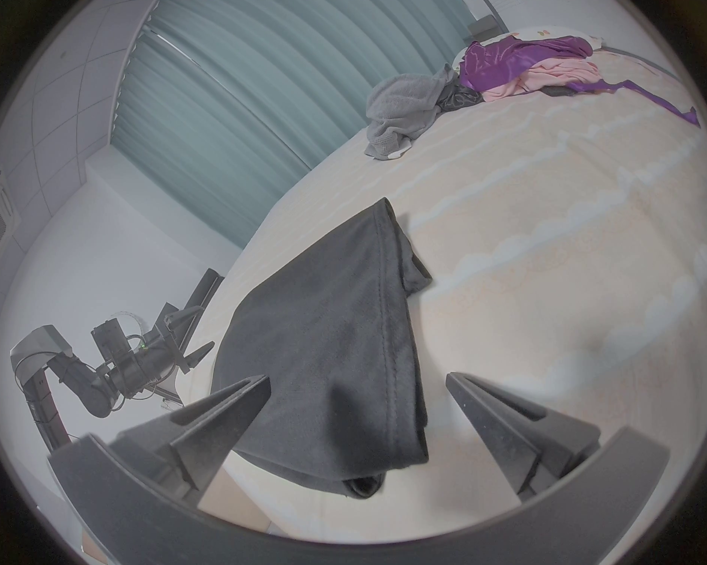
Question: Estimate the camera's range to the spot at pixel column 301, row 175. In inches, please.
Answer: 59.9 inches.

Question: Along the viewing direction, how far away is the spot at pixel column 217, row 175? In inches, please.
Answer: 60.8 inches.

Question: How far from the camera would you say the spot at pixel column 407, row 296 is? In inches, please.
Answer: 5.1 inches.

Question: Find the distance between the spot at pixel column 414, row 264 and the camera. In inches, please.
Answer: 5.3 inches.

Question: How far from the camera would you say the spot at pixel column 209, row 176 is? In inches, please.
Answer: 60.9 inches.

